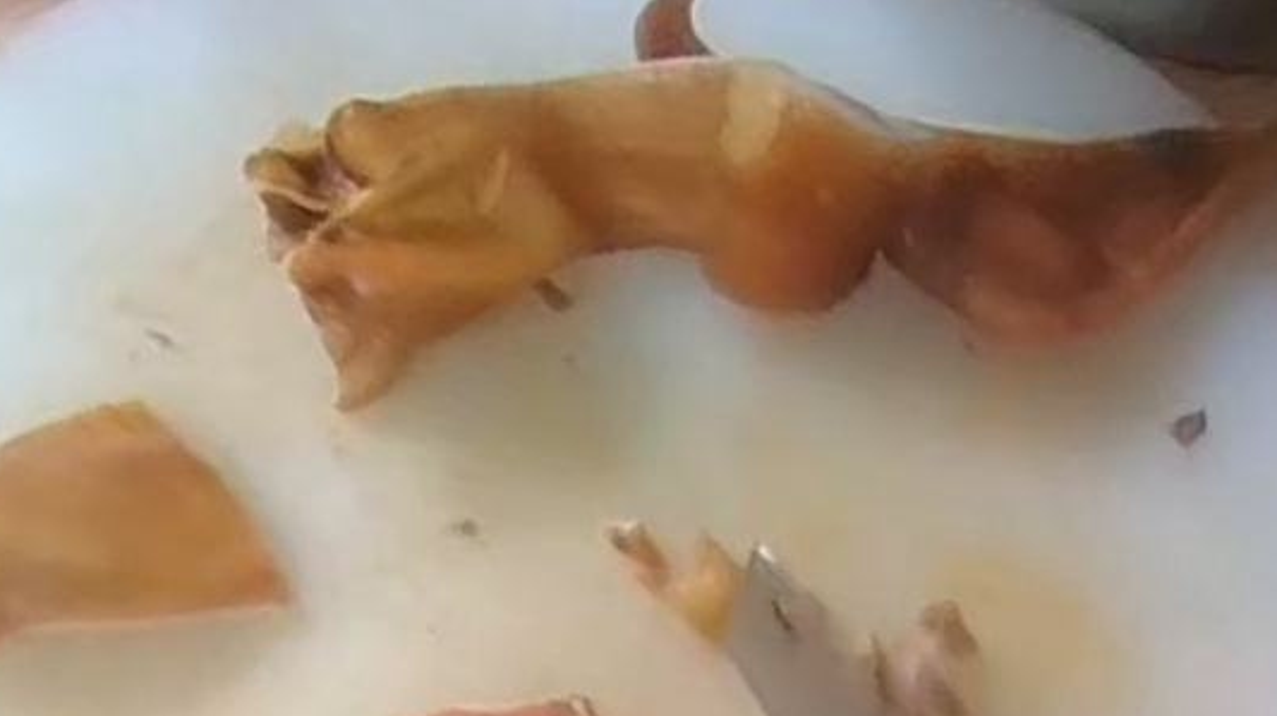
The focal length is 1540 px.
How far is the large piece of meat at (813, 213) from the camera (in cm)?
36.1
